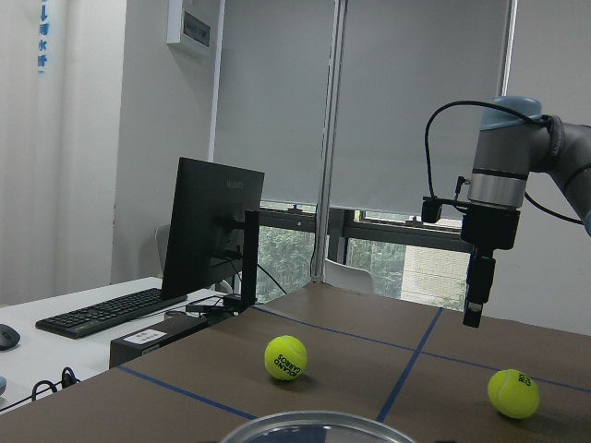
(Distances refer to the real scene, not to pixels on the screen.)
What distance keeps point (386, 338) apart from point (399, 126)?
1.75 meters

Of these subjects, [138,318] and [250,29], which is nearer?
[138,318]

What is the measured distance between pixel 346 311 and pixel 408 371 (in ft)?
1.11

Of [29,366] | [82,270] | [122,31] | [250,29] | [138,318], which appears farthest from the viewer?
[250,29]

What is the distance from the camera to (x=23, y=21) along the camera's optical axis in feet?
7.07

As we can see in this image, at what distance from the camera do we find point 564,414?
0.65 metres

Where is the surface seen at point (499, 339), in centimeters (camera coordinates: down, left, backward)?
(26.7, -46.8, -98.4)

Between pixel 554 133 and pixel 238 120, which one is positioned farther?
pixel 238 120

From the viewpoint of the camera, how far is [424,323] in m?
1.05

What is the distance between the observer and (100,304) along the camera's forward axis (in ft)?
4.02

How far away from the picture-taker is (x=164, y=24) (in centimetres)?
232.9

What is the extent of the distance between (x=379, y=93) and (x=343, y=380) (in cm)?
206.7

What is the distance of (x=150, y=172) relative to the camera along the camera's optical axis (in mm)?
2348

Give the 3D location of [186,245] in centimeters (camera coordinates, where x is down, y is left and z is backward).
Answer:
(5.1, 24.8, -97.2)

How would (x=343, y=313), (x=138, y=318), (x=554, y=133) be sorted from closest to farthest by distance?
(x=554, y=133) < (x=343, y=313) < (x=138, y=318)

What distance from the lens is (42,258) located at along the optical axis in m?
2.29

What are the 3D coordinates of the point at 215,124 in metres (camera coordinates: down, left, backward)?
(-0.656, 0.528, -2.831)

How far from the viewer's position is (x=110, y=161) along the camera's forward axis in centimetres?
215.5

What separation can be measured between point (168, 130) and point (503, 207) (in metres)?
2.17

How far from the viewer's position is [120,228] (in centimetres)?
220.6

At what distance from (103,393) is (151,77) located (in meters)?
2.04

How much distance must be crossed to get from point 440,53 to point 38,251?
2418mm
